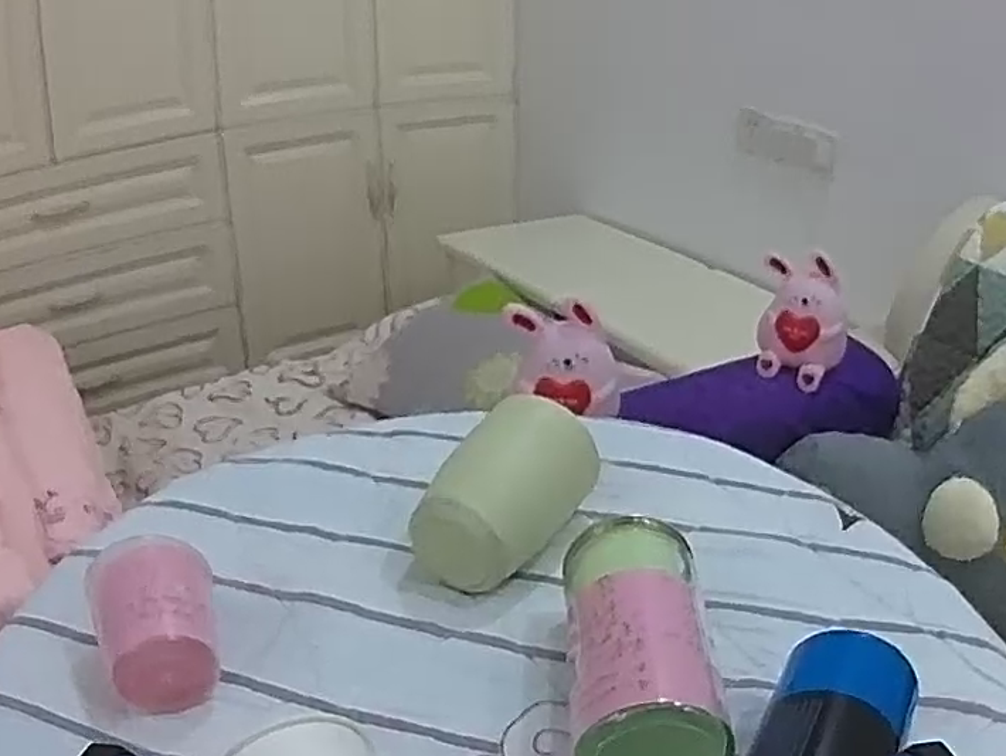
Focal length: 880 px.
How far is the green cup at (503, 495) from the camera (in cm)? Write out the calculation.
Actual span ≈ 12.6 cm
Edges: (428, 582), (574, 414)
Span in pixels = √((574 − 428)² + (582 − 414)²) = 223 px
Distance = focal length × actual span ÷ span in pixels = 880 × 12.6 ÷ 223 = 49.7 cm
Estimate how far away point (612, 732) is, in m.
0.328
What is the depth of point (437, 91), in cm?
203.3
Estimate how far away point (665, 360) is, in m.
1.327
